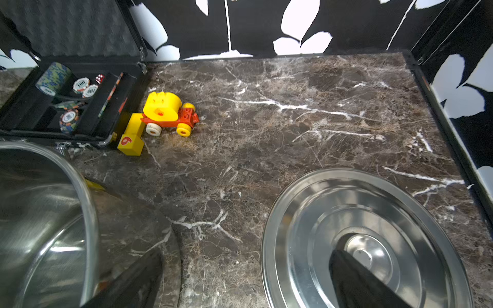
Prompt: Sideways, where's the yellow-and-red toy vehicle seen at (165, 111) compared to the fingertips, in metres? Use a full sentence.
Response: Compared with the fingertips, the yellow-and-red toy vehicle seen at (165, 111) sits off to the side by 0.15 metres left.

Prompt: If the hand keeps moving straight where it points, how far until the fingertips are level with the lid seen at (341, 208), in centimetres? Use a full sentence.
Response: The approach depth from the fingertips to the lid seen at (341, 208) is about 14 centimetres.

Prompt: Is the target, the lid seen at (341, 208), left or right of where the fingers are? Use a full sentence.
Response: The side of the gripper that the lid seen at (341, 208) is on is the right.

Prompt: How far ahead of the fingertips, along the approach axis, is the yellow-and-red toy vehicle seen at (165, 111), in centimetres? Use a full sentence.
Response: Along the tool axis, the yellow-and-red toy vehicle seen at (165, 111) sits beyond the tool tip by 25 centimetres.

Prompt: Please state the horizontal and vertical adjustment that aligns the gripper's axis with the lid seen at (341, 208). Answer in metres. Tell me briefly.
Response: It's 0.15 metres right and 0.09 metres down.

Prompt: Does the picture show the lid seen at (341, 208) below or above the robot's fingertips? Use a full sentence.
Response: In the picture, the lid seen at (341, 208) is above the robot's fingertips.

